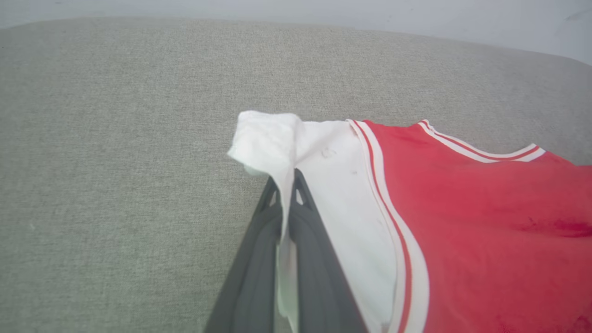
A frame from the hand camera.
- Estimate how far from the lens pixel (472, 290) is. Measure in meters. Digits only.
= 0.148
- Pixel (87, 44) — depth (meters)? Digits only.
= 0.238
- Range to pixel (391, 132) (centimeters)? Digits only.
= 21.1
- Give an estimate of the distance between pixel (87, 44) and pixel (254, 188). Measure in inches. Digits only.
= 10.1
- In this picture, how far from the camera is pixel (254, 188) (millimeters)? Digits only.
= 177
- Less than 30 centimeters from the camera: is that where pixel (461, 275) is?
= yes
